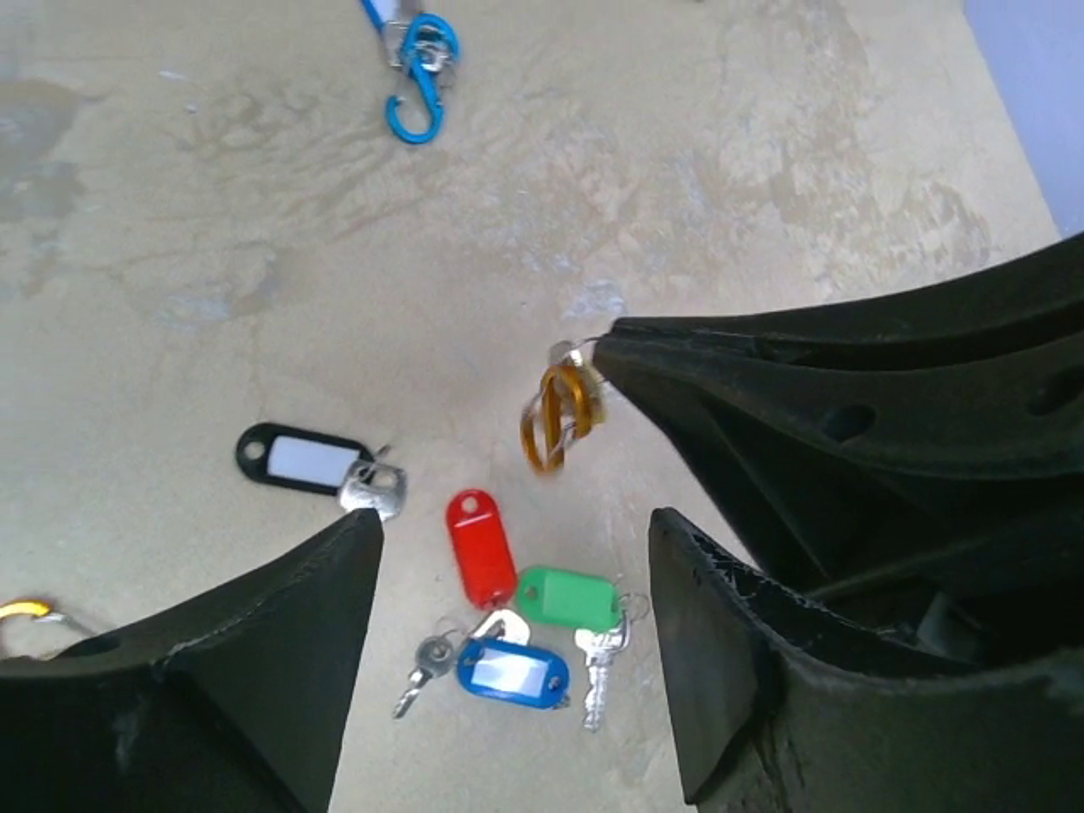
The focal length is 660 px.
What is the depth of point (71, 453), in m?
0.210
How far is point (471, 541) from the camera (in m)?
0.260
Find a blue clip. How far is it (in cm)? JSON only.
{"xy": [427, 34], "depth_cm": 26.6}
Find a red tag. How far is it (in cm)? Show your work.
Position in the image: (480, 542)
Edges: (465, 492), (497, 604)
Span in the image = sqrt((497 - 465)^2 + (604 - 492)^2) = 116 px
True span ≈ 4.6 cm
Distance = focal length * true span / span in the image = 660 * 4.6 / 116 = 26.2 cm
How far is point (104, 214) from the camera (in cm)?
21.9
